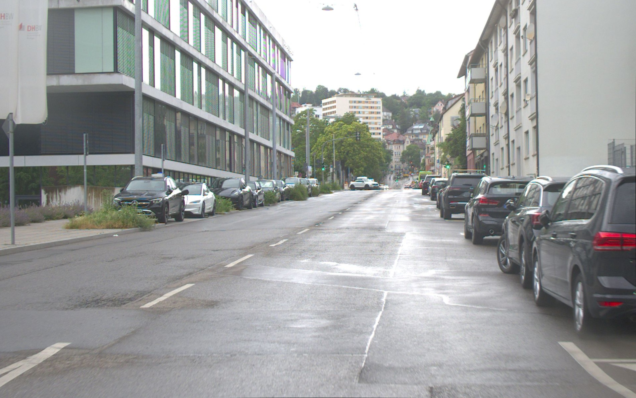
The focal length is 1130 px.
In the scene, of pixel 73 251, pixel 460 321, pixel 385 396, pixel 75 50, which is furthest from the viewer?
pixel 75 50

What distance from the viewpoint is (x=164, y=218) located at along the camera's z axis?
3760 cm

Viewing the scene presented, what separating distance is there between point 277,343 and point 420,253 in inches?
496

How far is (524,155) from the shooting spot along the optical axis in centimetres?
6851

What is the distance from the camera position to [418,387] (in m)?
8.50

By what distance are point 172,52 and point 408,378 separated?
55021 mm

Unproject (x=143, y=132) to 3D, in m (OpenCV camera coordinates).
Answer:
(-8.50, -3.07, 55.94)

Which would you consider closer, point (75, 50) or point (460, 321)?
point (460, 321)

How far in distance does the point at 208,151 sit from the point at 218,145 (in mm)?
4371

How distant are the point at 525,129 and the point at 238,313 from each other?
175ft

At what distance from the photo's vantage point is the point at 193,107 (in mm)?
66552

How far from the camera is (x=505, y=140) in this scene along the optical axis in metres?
79.7

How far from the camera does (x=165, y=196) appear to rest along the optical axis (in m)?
39.2

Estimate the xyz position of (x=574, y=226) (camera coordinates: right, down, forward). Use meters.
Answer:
(2.68, 0.32, 11.73)

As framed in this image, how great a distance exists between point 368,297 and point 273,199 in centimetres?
5225

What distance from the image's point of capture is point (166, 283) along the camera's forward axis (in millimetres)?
16865

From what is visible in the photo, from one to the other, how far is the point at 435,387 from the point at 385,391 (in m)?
0.39

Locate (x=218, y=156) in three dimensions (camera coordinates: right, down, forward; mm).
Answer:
(-6585, -2561, 76501)

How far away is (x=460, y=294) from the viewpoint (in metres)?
15.4

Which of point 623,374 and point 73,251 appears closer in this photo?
point 623,374

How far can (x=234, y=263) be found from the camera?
2010 centimetres

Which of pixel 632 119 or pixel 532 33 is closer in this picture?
pixel 632 119

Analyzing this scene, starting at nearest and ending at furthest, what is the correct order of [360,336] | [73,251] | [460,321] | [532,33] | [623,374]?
[623,374]
[360,336]
[460,321]
[73,251]
[532,33]
